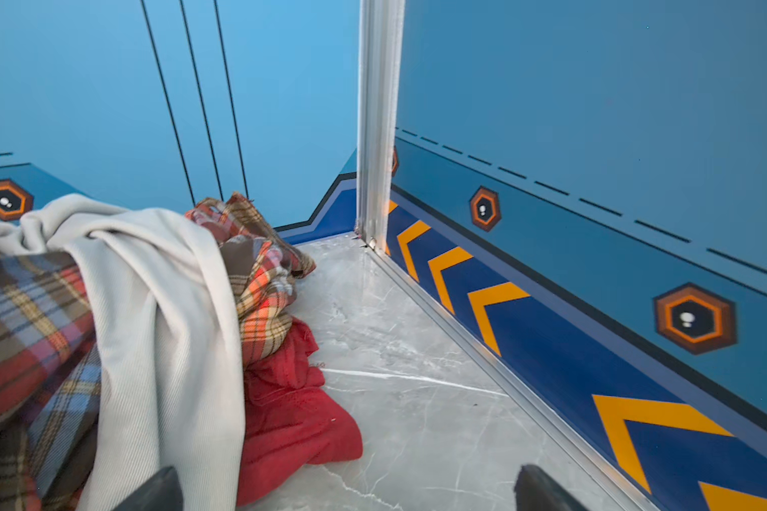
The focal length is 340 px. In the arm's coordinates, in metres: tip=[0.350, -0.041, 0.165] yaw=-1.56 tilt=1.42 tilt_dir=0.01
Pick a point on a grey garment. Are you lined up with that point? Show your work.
Grey garment: at (158, 332)
Going straight down, the gripper lands: below the picture
Gap right in the picture ≈ -0.103 m
Gap up in the picture ≈ 0.094 m
Picture right, in the arm's axes = (cos(yaw), sin(yaw)) = (cos(-1.56), sin(-1.56)) = (0.011, -1.000)
Picture up, in the arm's axes = (-sin(yaw), cos(yaw)) = (1.000, 0.011)
Move = gap right · picture right + gap up · picture up = -0.103 · (0.011, -1.000) + 0.094 · (1.000, 0.011) = (0.093, 0.104) m
New position = tip + move = (0.350, -0.041) + (0.093, 0.104) = (0.443, 0.063) m
Distance to move = √(0.093² + 0.104²) = 0.140 m
Lined up (within 0.02 m)? 0.140 ≥ 0.02, so no
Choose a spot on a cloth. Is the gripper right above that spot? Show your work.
Cloth: at (294, 410)
Going straight down, the gripper lands: below the picture
Gap right in the picture ≈ -0.042 m
Gap up in the picture ≈ 0.121 m
Picture right, in the arm's axes = (cos(yaw), sin(yaw)) = (cos(-1.56), sin(-1.56)) = (0.011, -1.000)
Picture up, in the arm's axes = (-sin(yaw), cos(yaw)) = (1.000, 0.011)
Move = gap right · picture right + gap up · picture up = -0.042 · (0.011, -1.000) + 0.121 · (1.000, 0.011) = (0.121, 0.043) m
New position = tip + move = (0.350, -0.041) + (0.121, 0.043) = (0.471, 0.002) m
Distance to move = √(0.121² + 0.043²) = 0.128 m
Lined up (within 0.02 m)? 0.128 ≥ 0.02, so no
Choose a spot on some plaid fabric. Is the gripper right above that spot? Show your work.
Plaid fabric: at (262, 289)
Going straight down, the gripper lands: below the picture
Gap right in the picture ≈ -0.059 m
Gap up in the picture ≈ 0.156 m
Picture right, in the arm's axes = (cos(yaw), sin(yaw)) = (cos(-1.56), sin(-1.56)) = (0.011, -1.000)
Picture up, in the arm's axes = (-sin(yaw), cos(yaw)) = (1.000, 0.011)
Move = gap right · picture right + gap up · picture up = -0.059 · (0.011, -1.000) + 0.156 · (1.000, 0.011) = (0.155, 0.061) m
New position = tip + move = (0.350, -0.041) + (0.155, 0.061) = (0.505, 0.020) m
Distance to move = √(0.155² + 0.061²) = 0.167 m
Lined up (within 0.02 m)? 0.167 ≥ 0.02, so no
